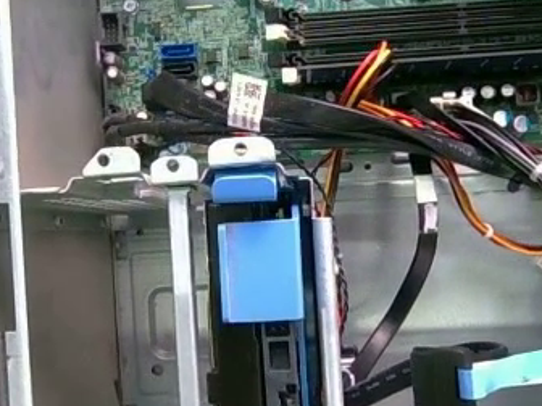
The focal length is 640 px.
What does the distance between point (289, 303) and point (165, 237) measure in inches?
6.51

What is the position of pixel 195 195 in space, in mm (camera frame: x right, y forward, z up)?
(-20, 173, 2)

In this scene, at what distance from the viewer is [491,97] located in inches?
11.58

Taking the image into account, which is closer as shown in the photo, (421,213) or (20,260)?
(20,260)

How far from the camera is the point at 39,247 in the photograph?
0.748 feet

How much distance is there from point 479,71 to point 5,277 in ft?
0.743

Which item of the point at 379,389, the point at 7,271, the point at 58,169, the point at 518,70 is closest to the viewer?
the point at 7,271

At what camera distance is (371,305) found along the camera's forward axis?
0.317 metres

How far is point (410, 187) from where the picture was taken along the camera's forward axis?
1.041 ft

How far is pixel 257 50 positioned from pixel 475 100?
0.105m

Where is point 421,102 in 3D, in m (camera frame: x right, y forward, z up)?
(0.062, 0.263, 0.041)

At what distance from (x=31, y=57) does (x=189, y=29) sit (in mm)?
96

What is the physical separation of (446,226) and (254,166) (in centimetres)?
17.8

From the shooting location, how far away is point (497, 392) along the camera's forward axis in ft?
1.028

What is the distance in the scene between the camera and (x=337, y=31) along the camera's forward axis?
0.301 m

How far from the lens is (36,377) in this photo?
211mm

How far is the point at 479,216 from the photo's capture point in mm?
316

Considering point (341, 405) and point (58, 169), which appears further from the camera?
point (58, 169)

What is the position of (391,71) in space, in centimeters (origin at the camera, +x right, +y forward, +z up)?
(5.4, 28.9, 5.9)

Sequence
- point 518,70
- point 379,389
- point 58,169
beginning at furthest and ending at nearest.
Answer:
point 518,70 > point 58,169 > point 379,389

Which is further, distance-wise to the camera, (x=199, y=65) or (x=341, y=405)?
(x=199, y=65)

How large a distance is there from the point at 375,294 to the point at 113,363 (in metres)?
0.132

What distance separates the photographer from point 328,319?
0.174 metres
